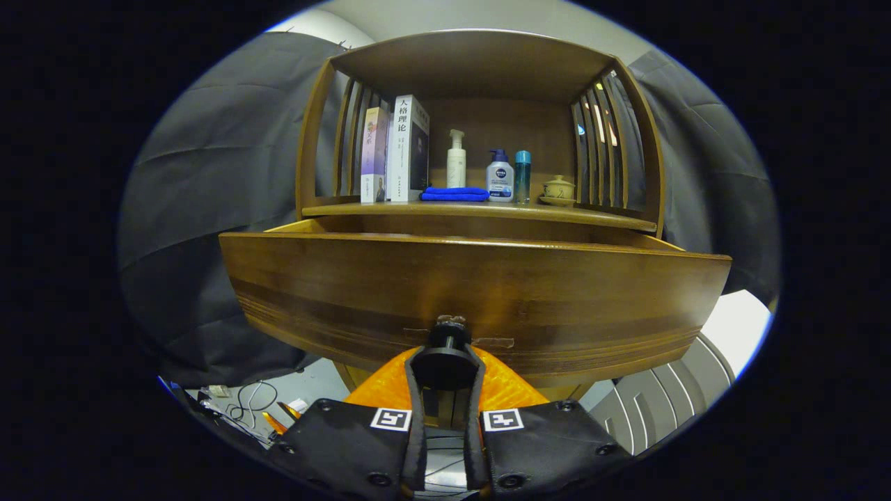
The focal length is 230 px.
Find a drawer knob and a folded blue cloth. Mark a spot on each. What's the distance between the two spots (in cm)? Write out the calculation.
Drawer knob: at (449, 336), depth: about 13.2 cm
Folded blue cloth: at (455, 191), depth: about 44.1 cm
Gap across the image: about 21.1 cm
Depth gap = 44.1 - 13.2 = 30.9 cm
Straight-line distance = sqrt(gap across the image^2 + depth gap^2) = sqrt(21.1^2 + 30.9^2) = 37.4 cm
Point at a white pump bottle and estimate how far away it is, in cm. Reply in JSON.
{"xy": [456, 160], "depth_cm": 47.3}
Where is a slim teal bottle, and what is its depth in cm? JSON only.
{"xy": [523, 176], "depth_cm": 46.8}
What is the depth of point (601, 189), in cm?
37.7
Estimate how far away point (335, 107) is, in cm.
69.0
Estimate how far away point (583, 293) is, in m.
0.125
